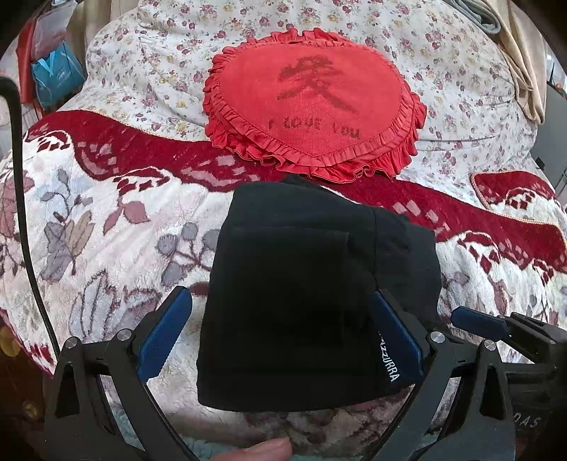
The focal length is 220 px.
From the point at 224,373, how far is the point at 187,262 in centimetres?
10.9

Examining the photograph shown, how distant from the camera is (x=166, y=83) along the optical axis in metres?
0.38

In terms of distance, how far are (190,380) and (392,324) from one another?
0.15 m

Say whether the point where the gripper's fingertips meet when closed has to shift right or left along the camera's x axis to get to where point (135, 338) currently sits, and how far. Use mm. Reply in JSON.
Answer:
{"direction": "left", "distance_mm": 57}

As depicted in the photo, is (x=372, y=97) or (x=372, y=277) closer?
(x=372, y=277)

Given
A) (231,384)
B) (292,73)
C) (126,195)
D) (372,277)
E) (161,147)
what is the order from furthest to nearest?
(161,147), (292,73), (126,195), (372,277), (231,384)

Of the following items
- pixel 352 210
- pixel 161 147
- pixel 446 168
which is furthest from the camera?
pixel 446 168

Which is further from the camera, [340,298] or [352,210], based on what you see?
[352,210]

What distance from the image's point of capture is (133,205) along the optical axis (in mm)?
232

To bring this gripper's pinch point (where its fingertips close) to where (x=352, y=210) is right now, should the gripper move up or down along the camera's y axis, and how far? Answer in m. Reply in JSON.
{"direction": "up", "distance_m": 0.053}

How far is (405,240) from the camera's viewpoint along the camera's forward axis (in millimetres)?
163

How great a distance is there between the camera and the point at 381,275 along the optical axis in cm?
14.7

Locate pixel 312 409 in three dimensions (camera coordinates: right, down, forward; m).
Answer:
(0.020, 0.113, 0.105)

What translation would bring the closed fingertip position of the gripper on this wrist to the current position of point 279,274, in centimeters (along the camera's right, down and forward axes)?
(0.0, -0.6, 1.8)

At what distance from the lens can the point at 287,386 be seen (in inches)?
4.43

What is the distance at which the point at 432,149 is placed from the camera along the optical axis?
16.59 inches

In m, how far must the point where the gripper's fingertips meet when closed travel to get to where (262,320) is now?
0.03

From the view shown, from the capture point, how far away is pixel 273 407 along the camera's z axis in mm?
105

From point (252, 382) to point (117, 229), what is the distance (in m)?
0.22

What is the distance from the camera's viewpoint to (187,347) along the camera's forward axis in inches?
5.79

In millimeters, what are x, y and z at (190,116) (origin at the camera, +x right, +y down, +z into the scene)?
(-187, -241, 382)

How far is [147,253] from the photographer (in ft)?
0.61

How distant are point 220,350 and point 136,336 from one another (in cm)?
7.1

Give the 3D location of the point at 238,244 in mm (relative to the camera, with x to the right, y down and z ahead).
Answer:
(-32, 9, 164)

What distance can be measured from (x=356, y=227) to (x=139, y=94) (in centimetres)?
58.8

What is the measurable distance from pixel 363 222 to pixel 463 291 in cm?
17.0

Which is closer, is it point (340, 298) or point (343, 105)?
point (340, 298)
